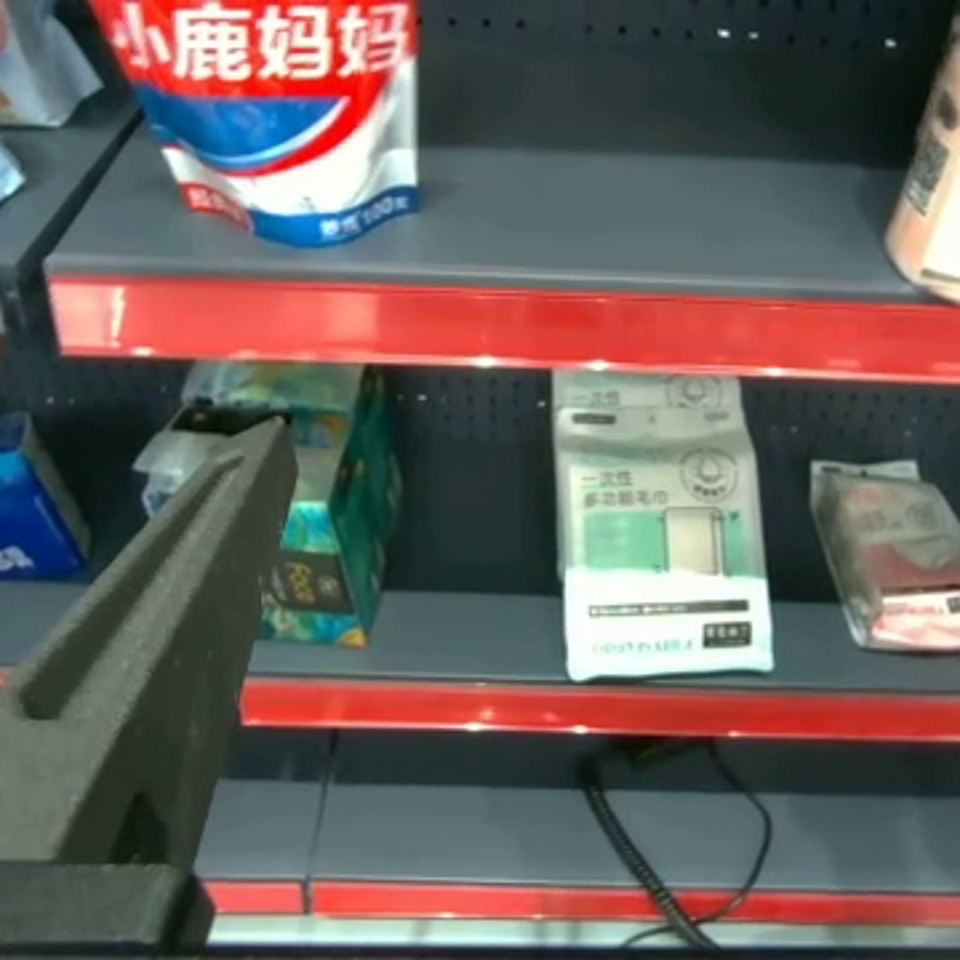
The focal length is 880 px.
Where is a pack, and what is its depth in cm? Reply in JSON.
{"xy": [270, 81], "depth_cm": 39.1}
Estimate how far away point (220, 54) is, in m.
0.384
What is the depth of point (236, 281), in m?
0.424
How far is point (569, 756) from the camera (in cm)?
102.4
